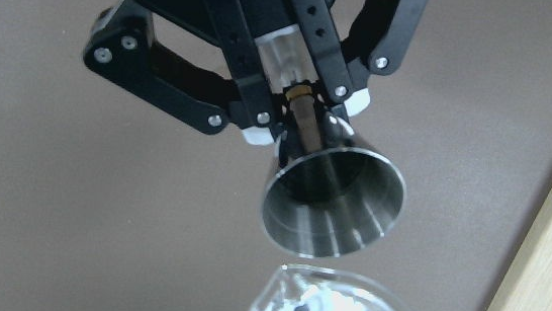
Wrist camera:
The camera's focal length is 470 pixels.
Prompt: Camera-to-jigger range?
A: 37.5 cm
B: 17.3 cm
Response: B

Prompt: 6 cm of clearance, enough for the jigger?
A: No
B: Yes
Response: B

